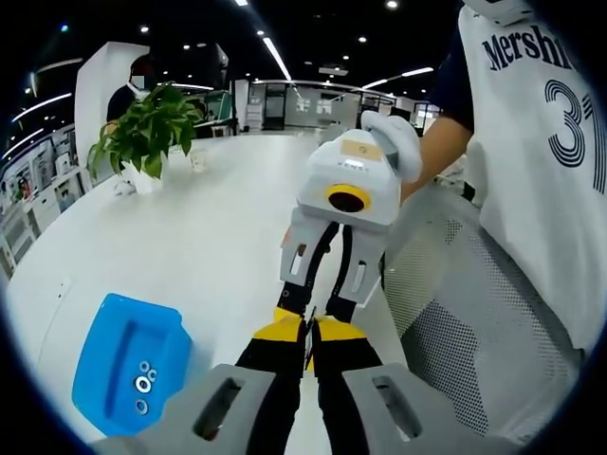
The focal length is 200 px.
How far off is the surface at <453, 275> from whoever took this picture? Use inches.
~8.1 inches
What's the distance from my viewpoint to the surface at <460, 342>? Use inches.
~6.1 inches
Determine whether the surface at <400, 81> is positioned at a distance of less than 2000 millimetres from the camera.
no
